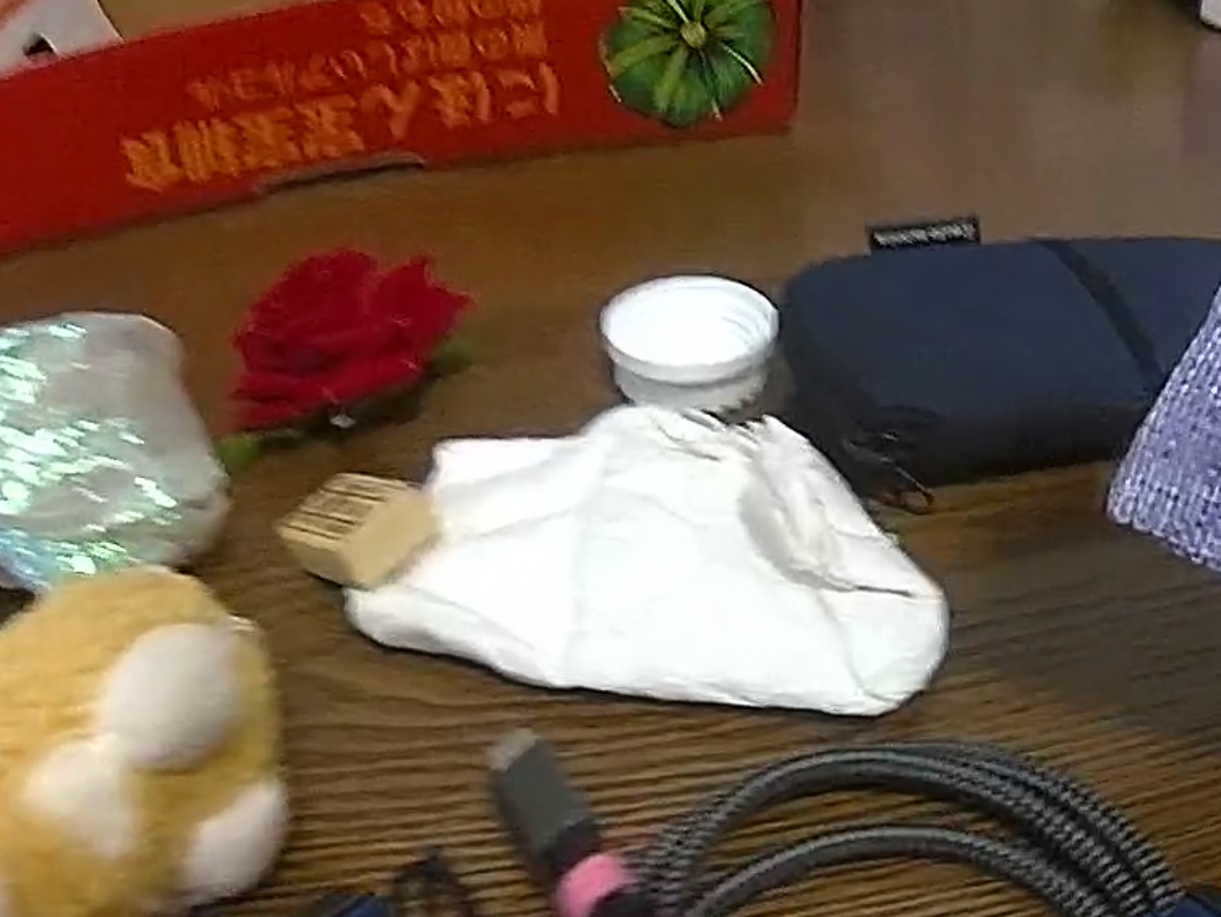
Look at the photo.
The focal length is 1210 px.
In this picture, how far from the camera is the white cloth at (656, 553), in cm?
The white cloth at (656, 553) sits 23.1 cm from the camera.
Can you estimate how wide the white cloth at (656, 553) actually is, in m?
For the white cloth at (656, 553), the width is 0.099 m.
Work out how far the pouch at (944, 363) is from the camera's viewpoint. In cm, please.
The depth of the pouch at (944, 363) is 25.3 cm.
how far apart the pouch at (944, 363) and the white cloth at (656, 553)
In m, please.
The segment joining the pouch at (944, 363) and the white cloth at (656, 553) has a length of 0.075 m.
